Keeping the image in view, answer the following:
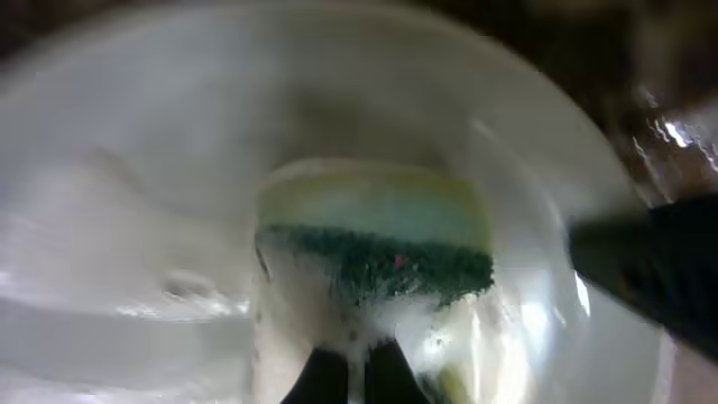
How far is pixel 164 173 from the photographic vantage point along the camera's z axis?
88mm

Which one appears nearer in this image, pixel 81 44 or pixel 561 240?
pixel 81 44

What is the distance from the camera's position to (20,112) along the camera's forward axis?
0.08 meters

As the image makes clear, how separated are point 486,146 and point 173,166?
80mm

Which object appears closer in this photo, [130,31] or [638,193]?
[130,31]

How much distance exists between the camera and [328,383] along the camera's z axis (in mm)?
62

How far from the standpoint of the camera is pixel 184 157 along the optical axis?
8.8cm

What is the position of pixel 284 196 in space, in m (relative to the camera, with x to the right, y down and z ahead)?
(-0.019, -0.002, 0.090)

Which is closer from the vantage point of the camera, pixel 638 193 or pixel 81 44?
pixel 81 44

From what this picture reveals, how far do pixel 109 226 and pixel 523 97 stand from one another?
4.37 inches

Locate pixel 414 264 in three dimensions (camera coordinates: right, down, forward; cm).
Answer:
(1.3, 1.5, 8.8)

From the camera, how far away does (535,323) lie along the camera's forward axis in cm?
11.1

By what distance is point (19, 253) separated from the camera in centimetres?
8.7

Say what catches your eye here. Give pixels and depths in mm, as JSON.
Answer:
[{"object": "plate", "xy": [134, 168], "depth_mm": 87}, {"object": "green sponge", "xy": [376, 253], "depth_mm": 87}]

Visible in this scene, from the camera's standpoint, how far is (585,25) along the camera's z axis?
98mm

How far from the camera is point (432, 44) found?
87mm

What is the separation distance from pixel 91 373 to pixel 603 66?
16.7 centimetres

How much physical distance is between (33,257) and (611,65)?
16.0 cm
